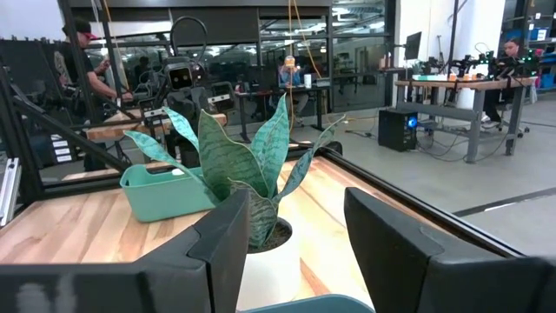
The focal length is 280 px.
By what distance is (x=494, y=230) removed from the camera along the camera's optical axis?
1781 millimetres

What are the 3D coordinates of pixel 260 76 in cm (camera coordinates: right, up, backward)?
(-24.8, 119.6, -440.3)

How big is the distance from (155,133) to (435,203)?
2.235 meters

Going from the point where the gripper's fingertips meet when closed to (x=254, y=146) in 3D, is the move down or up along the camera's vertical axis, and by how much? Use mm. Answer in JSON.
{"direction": "up", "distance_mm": 28}

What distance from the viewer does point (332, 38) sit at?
5.178 m

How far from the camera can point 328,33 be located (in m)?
5.128

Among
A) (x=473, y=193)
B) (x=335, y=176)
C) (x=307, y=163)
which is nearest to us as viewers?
(x=307, y=163)

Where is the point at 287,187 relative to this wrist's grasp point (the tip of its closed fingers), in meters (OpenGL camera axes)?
(0.000, -0.013, -0.167)

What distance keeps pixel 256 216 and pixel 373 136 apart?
4.216 metres

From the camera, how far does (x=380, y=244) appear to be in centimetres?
7.9

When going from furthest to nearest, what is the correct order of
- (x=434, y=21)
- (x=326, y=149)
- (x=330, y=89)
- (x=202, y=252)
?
1. (x=330, y=89)
2. (x=434, y=21)
3. (x=326, y=149)
4. (x=202, y=252)

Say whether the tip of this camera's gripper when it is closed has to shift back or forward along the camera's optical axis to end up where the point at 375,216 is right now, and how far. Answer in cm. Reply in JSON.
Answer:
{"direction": "back", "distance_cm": 2.9}

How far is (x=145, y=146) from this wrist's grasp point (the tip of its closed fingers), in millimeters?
205

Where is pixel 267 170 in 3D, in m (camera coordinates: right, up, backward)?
(-0.010, -0.018, -0.309)

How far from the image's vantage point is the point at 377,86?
559.4cm

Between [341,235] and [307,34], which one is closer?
[341,235]

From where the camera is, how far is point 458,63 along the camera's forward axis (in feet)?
11.535

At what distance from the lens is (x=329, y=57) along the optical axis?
16.732 ft

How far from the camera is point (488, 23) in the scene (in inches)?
134.58

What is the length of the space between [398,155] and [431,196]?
109.0cm

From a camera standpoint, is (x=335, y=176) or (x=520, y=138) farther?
(x=520, y=138)

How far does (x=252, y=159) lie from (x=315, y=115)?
478.4cm

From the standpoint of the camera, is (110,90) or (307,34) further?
(307,34)

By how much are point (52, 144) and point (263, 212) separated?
2.075 meters

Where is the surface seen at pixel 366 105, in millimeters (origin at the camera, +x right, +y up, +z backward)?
(1768, 960, -5596)

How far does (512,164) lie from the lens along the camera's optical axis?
2.761 metres

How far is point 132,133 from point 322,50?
5.354m
